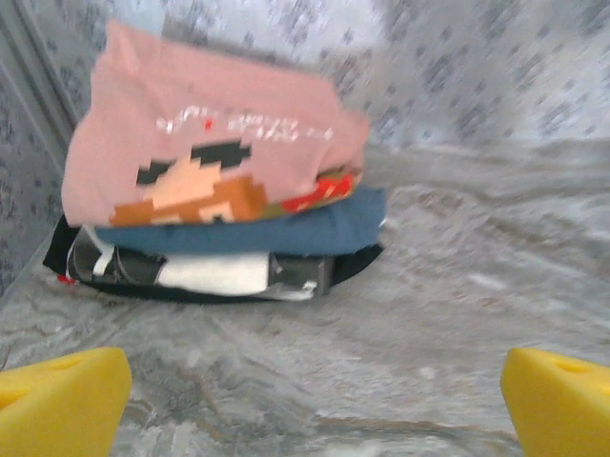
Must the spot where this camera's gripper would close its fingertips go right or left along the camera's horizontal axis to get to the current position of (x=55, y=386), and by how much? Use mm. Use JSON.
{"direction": "left", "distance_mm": 50}

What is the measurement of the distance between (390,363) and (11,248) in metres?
0.419

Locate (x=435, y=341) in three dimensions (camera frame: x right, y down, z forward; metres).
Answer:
(0.099, 0.089, 0.295)

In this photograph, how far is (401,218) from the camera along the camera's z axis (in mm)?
409

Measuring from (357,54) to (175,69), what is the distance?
0.741 feet

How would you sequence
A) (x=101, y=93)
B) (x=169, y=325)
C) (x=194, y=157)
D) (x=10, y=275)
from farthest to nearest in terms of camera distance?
(x=10, y=275)
(x=169, y=325)
(x=101, y=93)
(x=194, y=157)

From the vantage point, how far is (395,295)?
33.0 cm

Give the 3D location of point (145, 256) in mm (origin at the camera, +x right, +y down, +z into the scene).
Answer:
(-125, 21, 284)

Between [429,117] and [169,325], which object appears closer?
[169,325]

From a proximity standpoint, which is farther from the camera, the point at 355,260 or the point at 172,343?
the point at 355,260

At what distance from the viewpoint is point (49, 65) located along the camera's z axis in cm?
44.3

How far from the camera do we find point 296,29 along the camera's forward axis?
1.406ft

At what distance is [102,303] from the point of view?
330 mm

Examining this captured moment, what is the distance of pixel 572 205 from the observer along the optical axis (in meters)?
0.419

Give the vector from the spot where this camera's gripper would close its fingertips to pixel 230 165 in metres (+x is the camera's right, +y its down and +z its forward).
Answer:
(-0.053, -0.077, 0.150)

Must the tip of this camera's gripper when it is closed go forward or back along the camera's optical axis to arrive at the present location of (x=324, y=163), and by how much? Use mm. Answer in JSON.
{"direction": "forward", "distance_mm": 160}

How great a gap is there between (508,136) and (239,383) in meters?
0.484

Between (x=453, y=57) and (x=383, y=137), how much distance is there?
0.129m

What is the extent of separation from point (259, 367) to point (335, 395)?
0.061 m

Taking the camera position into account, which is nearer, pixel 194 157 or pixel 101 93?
pixel 194 157

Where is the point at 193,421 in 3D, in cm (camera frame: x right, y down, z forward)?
(-7.9, 13.1, 25.2)

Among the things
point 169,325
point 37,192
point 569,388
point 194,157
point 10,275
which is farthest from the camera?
point 37,192

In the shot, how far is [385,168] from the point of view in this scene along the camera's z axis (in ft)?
1.585

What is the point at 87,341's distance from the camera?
30.1 cm

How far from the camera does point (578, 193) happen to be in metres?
0.436

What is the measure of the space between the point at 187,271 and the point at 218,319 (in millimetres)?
57

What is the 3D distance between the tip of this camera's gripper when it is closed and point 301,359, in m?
0.204
